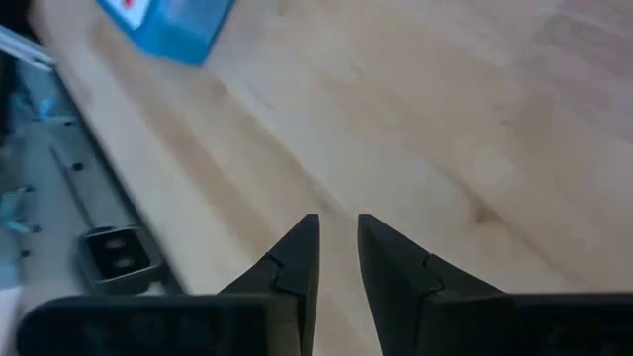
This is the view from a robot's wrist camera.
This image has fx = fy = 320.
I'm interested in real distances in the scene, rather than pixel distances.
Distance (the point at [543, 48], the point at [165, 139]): 0.242 metres.
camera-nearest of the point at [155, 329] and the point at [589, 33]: The point at [155, 329].
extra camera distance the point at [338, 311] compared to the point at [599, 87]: 0.059 metres.
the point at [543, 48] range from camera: 0.117 metres.
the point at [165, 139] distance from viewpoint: 0.251 metres.
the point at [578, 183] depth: 0.112 metres.
